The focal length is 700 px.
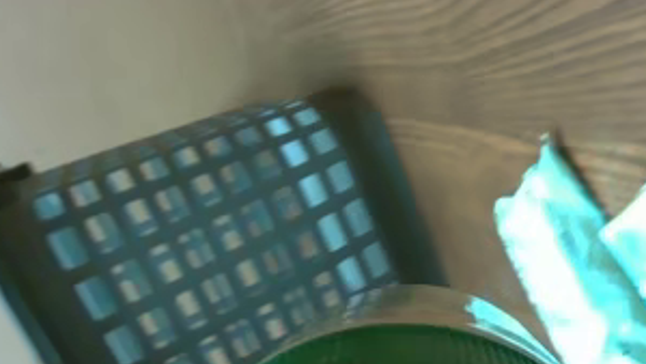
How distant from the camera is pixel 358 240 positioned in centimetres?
52.0

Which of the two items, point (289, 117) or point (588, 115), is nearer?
point (588, 115)

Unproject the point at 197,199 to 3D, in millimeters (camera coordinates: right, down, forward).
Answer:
(-81, 12, 476)

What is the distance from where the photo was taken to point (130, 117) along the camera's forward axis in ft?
2.794

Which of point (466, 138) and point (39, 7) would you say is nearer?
point (466, 138)

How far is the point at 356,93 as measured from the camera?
566 mm

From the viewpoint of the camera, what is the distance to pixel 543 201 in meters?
0.324

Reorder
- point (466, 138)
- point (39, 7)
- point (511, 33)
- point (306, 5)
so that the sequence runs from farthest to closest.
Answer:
point (39, 7) → point (306, 5) → point (466, 138) → point (511, 33)

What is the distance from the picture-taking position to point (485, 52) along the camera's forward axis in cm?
36.0

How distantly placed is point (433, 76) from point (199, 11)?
512 mm

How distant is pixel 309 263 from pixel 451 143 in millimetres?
138

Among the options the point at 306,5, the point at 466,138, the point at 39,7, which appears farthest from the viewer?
the point at 39,7

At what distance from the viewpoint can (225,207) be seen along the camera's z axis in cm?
48.2

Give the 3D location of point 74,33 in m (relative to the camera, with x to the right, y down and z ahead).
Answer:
(-0.268, -0.160, 0.825)

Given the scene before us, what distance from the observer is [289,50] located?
681mm

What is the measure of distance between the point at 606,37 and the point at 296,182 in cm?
26.8

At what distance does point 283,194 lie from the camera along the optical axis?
0.497 meters

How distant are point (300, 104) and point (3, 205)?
0.207 m

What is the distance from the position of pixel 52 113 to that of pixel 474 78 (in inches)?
22.76

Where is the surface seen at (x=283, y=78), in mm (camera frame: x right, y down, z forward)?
(-38, -105, 746)

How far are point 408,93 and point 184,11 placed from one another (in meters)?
0.471

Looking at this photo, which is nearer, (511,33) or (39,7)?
(511,33)

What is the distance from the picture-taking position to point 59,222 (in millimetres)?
451
